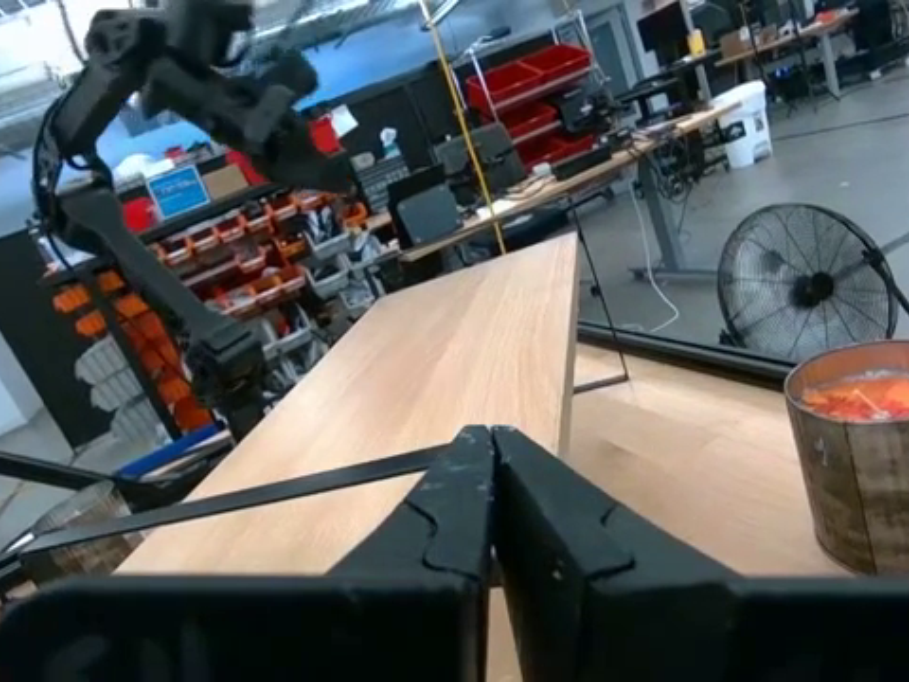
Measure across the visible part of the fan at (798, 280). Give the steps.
Real span ~ 46.5 cm
Edges: (718, 294), (886, 265)
Apparent span = sqrt((886 - 718)**2 + (294 - 265)**2) = 170 px
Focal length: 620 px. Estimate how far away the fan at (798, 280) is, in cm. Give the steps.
Depth = focal length * real span / apparent span = 620 * 46.5 / 170 = 169.6 cm
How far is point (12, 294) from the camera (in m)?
3.817
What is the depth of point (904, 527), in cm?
26.9
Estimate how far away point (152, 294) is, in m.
0.723
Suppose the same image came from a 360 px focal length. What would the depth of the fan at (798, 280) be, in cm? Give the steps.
Depth = focal length * real span / apparent span = 360 * 46.5 / 170 = 98.5 cm
